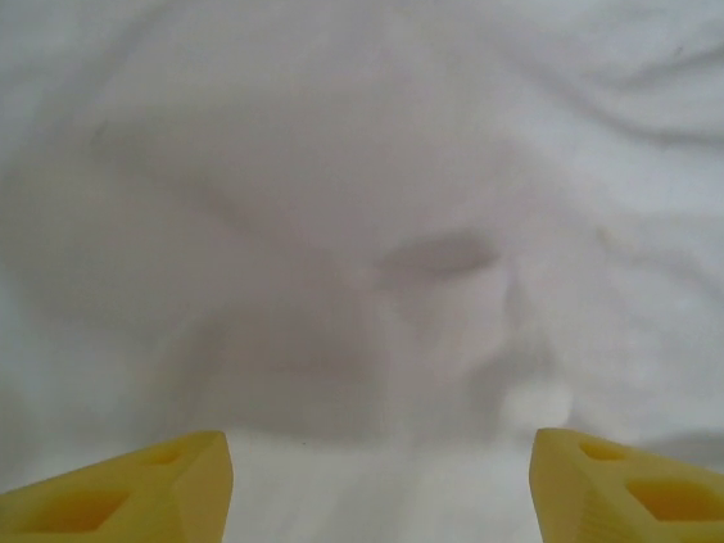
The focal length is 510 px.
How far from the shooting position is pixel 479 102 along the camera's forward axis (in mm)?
180

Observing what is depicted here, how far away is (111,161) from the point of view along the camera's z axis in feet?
0.510

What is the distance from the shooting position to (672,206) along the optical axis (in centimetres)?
18.4

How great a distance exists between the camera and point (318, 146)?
0.166m

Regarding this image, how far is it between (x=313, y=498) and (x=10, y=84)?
15.3 centimetres

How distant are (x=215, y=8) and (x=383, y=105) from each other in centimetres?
6.5

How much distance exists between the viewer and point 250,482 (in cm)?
14.5

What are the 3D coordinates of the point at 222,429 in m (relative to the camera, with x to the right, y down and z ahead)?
(-0.041, 0.046, 0.148)

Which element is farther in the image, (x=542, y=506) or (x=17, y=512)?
(x=542, y=506)

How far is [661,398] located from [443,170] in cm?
11.2

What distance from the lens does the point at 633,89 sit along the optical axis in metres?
0.194

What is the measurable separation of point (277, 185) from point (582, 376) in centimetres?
12.1

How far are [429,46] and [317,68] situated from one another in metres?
0.042

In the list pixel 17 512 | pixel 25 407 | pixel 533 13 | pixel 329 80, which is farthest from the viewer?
pixel 533 13

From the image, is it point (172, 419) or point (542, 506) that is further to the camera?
point (172, 419)

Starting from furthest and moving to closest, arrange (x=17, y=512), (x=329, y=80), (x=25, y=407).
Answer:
(x=329, y=80), (x=25, y=407), (x=17, y=512)

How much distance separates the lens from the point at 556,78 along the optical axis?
18.9 cm

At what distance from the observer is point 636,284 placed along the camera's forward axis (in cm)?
18.0

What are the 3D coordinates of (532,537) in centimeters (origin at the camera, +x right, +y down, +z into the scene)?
(5.4, 8.4, 15.9)

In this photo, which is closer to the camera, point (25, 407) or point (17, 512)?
point (17, 512)

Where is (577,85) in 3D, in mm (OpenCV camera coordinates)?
(82, -71, 189)

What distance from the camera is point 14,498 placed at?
2.75 inches

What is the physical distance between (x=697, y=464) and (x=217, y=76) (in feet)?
0.694
